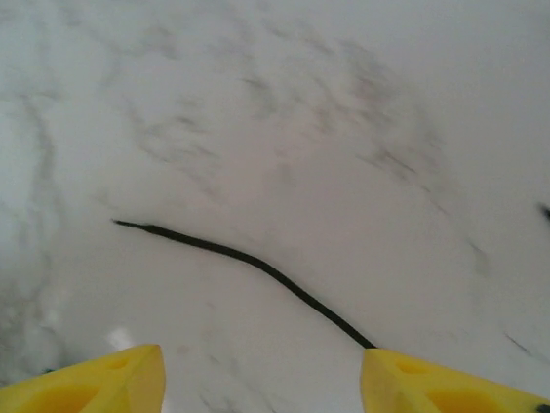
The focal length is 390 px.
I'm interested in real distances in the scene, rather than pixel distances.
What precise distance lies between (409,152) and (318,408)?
5.11 inches

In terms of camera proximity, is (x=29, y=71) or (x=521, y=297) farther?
(x=29, y=71)

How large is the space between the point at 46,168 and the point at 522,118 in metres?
0.251

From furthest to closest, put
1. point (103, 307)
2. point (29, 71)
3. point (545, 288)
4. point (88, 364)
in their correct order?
1. point (29, 71)
2. point (103, 307)
3. point (545, 288)
4. point (88, 364)

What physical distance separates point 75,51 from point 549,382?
0.971 ft

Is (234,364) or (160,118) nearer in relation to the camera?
(234,364)

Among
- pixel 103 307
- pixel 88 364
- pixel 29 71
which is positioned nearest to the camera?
pixel 88 364

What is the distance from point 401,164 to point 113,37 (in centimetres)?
17.7

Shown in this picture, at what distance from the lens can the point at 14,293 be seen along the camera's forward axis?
20.5cm

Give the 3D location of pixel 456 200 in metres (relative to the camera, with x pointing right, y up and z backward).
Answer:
(0.086, 0.003, -0.185)

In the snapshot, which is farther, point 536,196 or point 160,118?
point 160,118

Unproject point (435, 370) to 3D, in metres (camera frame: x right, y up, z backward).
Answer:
(0.032, -0.033, -0.077)

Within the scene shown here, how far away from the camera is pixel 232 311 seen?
18.9 cm

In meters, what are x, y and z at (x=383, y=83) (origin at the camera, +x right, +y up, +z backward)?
(0.055, 0.062, -0.197)

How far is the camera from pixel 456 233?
18.2cm

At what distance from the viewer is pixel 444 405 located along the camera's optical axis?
0.072 m

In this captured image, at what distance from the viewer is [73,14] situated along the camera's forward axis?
0.227m

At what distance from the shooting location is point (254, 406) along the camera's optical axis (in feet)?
0.594

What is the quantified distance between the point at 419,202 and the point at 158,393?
0.477 feet

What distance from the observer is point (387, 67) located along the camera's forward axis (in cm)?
19.8

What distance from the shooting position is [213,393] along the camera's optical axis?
0.184m

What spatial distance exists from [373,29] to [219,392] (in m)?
0.199

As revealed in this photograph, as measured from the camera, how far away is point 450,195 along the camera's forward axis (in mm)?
185
